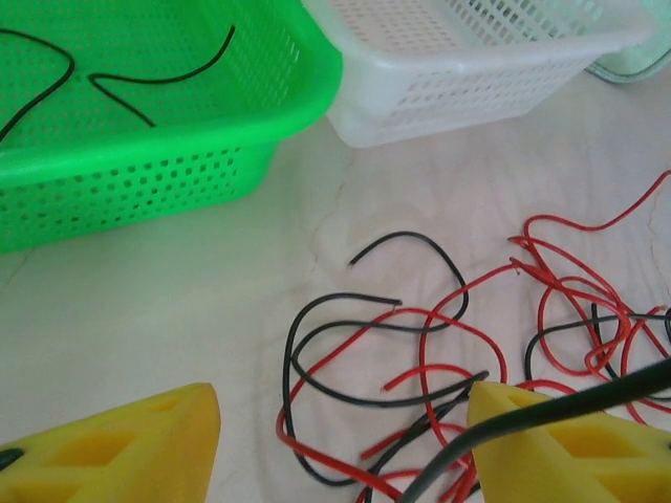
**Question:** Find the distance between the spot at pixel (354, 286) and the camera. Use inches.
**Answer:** 10.1 in.

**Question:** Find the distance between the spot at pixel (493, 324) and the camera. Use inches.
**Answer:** 10.3 in.

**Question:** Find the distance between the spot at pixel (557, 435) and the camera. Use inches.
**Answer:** 2.8 in.

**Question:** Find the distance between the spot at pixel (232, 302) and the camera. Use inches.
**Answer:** 9.3 in.

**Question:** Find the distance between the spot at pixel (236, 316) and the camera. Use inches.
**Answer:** 9.1 in.

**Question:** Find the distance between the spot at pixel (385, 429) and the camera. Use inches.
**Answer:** 8.5 in.

